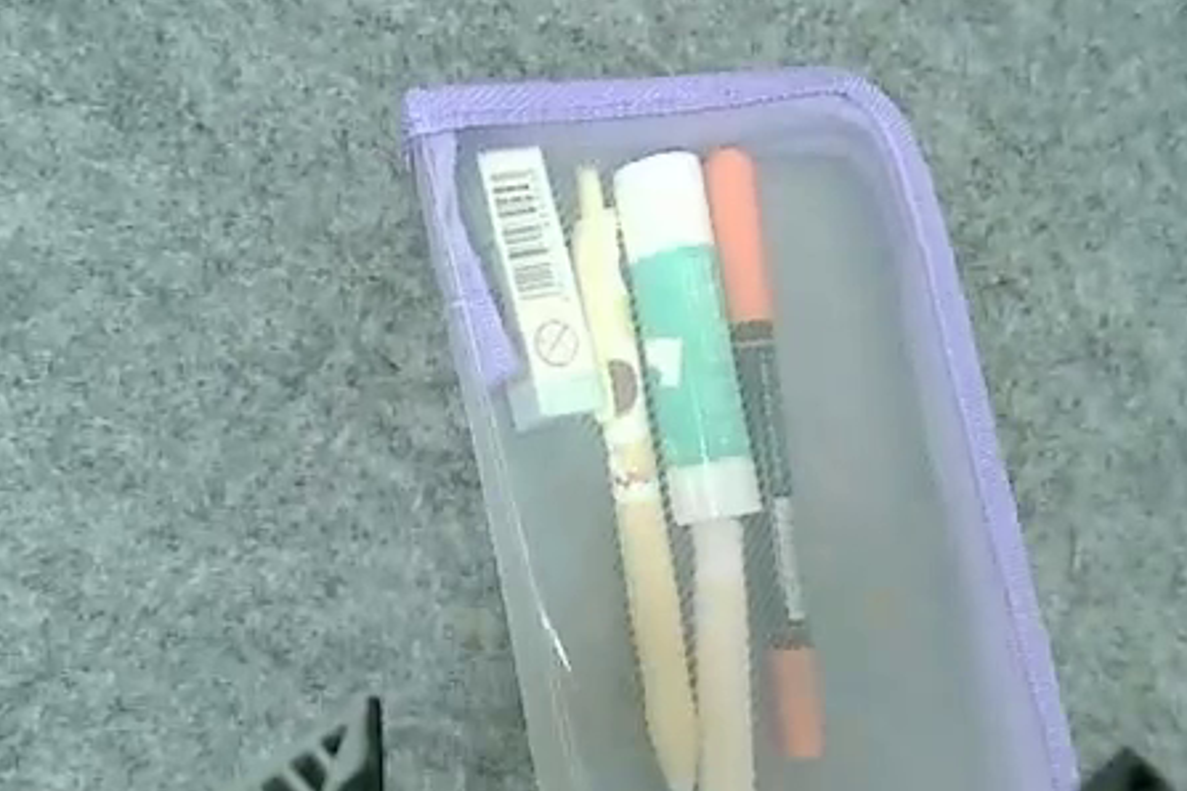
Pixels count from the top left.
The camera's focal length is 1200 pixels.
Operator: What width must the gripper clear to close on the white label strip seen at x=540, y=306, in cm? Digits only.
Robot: 1.5
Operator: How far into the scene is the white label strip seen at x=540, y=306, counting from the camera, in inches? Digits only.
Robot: 10.6
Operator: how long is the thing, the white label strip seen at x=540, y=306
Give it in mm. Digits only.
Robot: 61
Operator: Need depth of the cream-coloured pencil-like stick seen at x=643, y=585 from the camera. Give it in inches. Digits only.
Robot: 10.7
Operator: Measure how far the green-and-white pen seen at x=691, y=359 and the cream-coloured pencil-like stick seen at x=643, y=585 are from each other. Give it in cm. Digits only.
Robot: 5.3
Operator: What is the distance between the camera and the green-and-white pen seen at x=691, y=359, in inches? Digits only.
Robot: 10.8
